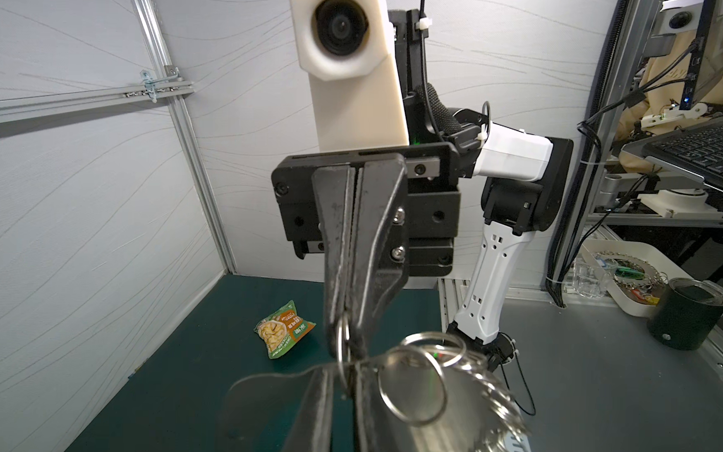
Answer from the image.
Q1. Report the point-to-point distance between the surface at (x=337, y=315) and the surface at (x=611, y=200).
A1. 80 centimeters

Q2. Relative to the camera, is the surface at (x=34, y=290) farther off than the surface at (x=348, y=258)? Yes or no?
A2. yes

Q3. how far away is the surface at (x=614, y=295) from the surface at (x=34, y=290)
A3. 127 centimeters or so.

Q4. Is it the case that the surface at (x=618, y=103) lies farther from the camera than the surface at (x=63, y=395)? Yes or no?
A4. no

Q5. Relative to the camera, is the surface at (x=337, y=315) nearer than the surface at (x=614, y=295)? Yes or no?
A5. yes

